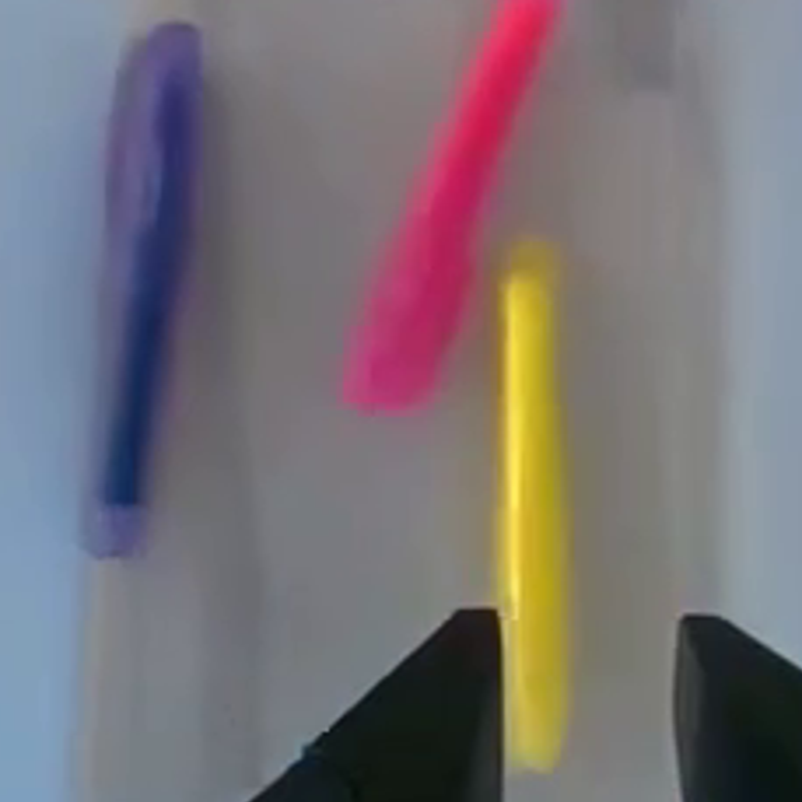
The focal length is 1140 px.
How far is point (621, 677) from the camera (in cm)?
19.9
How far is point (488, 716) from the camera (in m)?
0.082
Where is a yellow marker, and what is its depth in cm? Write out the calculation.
Location: (534, 436)
Endpoints: (534, 239), (534, 768)
Apparent size = 768 - 239 = 529 px
True size ~ 9.2 cm
Depth = focal length * true size / apparent size = 1140 * 9.2 / 529 = 19.8 cm
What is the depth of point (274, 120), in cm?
19.8
